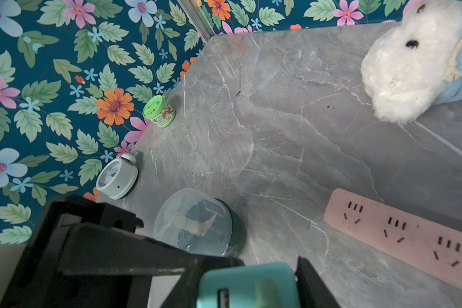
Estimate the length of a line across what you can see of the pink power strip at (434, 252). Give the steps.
Actual size ≈ 4.6 cm
Opposite edges: (426, 272), (446, 226)
Apparent size = √((446 − 426)² + (272 − 226)²) = 50 px
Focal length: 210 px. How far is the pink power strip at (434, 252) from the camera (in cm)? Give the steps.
Distance from the camera = focal length × actual size / apparent size = 210 × 4.6 / 50 = 19.3 cm
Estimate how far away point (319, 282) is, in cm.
7.8
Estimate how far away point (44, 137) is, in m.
0.519
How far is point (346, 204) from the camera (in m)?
0.253
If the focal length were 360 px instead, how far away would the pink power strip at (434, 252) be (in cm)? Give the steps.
Distance from the camera = focal length × actual size / apparent size = 360 × 4.6 / 50 = 33.1 cm
